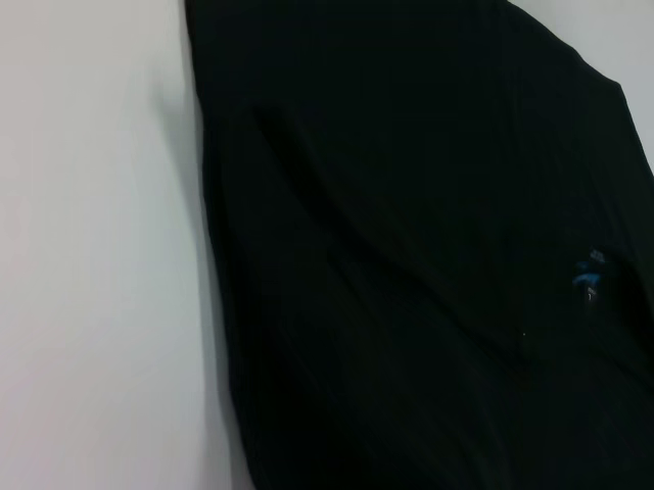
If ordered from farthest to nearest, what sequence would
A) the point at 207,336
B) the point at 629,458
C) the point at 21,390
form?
1. the point at 629,458
2. the point at 207,336
3. the point at 21,390

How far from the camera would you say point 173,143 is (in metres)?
0.22

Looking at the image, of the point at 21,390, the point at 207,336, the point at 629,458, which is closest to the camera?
the point at 21,390

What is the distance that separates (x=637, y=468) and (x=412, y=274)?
184mm

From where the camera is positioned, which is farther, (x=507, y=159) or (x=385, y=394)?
(x=507, y=159)

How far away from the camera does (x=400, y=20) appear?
0.38 m

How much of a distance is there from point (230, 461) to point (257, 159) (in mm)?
113

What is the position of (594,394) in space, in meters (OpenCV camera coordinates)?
(0.149, 0.080, 0.342)

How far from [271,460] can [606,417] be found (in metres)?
0.22

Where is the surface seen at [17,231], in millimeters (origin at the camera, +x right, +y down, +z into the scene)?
(-84, -5, 174)

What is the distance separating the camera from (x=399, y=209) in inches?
11.83

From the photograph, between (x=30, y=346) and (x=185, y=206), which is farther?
(x=185, y=206)

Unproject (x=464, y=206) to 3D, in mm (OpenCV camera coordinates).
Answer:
(79, -23, 340)

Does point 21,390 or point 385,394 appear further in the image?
point 385,394

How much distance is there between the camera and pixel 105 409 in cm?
17.4

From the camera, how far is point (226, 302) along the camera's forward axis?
0.703 ft

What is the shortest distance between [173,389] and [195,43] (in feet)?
0.46

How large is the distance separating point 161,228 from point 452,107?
0.745ft

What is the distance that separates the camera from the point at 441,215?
0.32m

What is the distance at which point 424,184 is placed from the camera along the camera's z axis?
32.5 cm

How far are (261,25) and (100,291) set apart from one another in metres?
0.15

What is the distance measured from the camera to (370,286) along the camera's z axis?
259 mm

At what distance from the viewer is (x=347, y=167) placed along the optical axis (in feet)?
0.92
